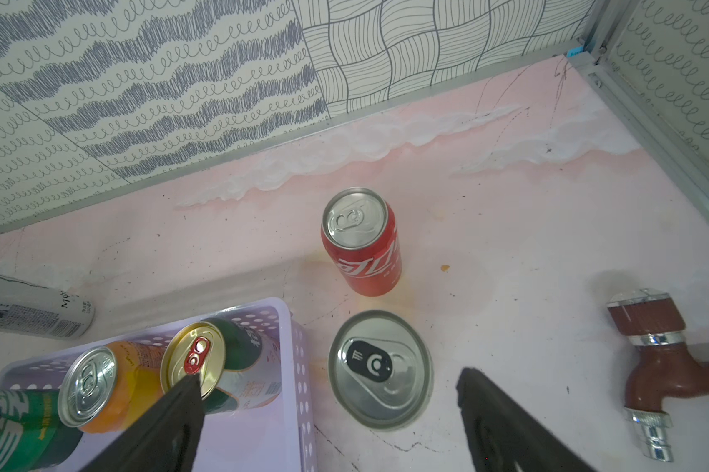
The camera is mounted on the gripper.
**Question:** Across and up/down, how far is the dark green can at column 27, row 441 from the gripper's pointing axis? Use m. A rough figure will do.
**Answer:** 0.28 m to the left / 0.20 m down.

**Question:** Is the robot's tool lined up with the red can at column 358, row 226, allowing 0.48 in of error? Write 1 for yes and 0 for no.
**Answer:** 0

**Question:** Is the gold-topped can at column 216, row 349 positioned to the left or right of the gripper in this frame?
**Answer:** Left.

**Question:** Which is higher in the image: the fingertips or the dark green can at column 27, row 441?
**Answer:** The fingertips.

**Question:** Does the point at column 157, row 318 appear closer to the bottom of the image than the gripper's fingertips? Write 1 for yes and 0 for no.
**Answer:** 0.

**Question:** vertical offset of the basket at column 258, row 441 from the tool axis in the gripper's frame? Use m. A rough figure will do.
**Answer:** 0.21 m down.

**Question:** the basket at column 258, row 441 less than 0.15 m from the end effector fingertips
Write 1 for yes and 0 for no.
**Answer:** 0

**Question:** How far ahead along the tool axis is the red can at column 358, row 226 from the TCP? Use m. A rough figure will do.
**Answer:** 0.14 m.

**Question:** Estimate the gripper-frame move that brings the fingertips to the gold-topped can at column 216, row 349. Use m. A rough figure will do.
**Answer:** 0.08 m to the left / 0.08 m down / 0.08 m forward.

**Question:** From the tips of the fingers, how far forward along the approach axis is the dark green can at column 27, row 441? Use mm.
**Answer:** 85 mm.

